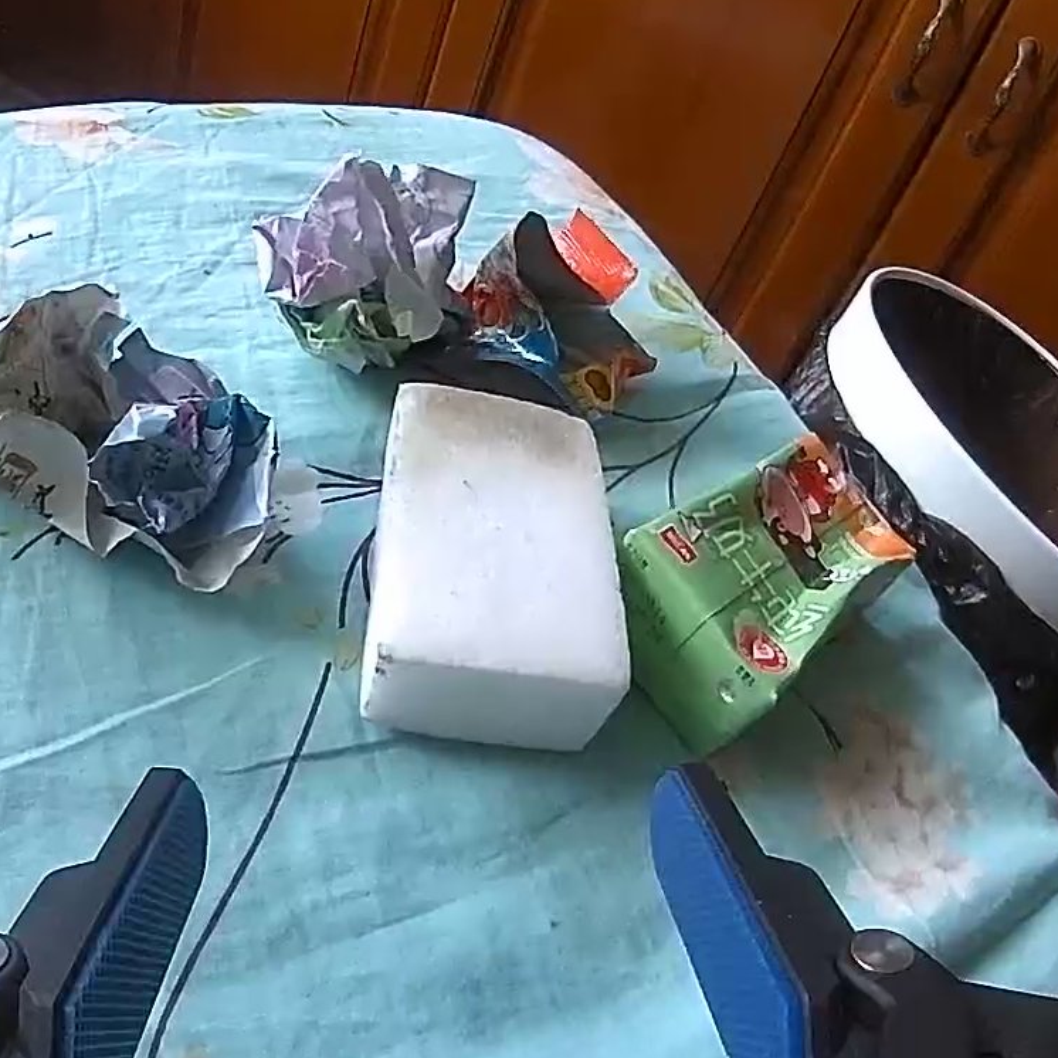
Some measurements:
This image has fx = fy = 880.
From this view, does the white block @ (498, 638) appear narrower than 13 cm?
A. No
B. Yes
B. Yes
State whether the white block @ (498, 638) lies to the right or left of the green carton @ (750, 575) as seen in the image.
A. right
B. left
B. left
